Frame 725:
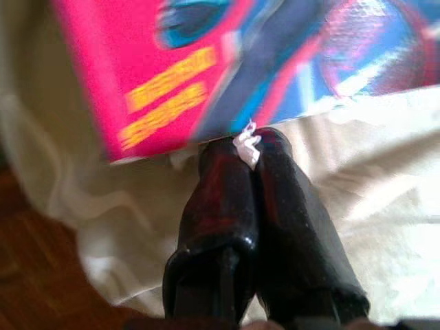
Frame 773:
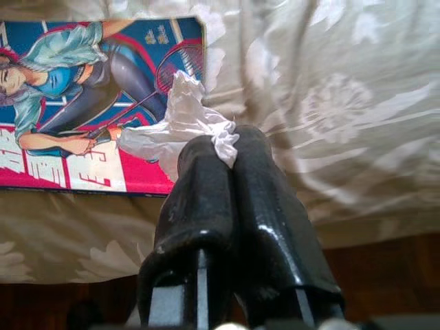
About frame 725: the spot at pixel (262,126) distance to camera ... 8 cm
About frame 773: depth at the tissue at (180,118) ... 11 cm
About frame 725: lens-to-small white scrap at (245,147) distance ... 8 cm
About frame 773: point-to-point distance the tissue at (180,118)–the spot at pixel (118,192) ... 13 cm
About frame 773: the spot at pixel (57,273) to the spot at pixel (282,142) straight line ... 24 cm
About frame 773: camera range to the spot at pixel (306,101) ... 23 cm
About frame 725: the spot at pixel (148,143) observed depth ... 8 cm
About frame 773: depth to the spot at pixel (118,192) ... 22 cm
